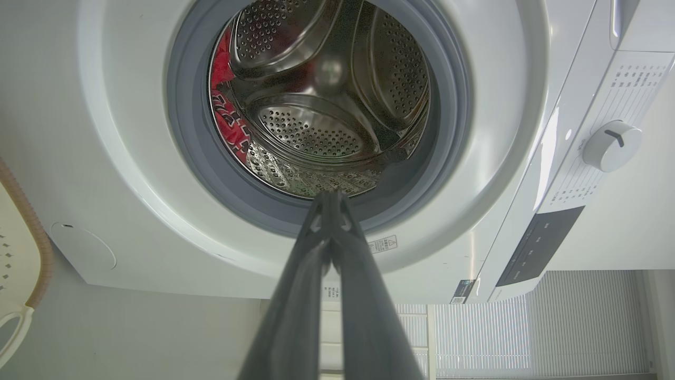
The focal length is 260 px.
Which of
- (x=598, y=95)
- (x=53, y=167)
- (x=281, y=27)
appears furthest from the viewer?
(x=281, y=27)

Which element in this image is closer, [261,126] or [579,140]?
[579,140]

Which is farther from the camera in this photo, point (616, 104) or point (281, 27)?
point (281, 27)

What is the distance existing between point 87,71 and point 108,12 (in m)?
0.068

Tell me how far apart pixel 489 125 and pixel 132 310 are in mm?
849

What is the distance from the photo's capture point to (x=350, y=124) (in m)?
0.716

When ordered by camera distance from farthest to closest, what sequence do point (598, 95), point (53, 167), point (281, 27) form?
point (281, 27)
point (53, 167)
point (598, 95)

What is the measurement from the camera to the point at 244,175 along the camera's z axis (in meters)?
0.422

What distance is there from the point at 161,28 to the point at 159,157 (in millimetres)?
158

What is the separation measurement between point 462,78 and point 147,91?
351 mm

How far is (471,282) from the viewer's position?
420mm

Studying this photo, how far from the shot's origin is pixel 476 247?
37.8cm

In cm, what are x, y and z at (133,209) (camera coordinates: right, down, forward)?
(-28.6, 3.7, 36.7)

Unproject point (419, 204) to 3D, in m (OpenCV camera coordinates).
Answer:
(0.115, 0.029, 0.358)

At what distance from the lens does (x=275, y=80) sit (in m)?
0.662

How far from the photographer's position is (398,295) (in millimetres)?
441

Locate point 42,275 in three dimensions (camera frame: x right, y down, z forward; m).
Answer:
(-0.366, 0.115, 0.308)

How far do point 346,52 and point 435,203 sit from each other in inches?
16.99

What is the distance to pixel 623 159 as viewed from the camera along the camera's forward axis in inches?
11.15

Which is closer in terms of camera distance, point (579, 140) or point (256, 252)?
point (579, 140)

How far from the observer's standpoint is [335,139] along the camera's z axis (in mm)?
744

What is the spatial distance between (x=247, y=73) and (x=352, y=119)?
29.2 cm

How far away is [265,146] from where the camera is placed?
721mm
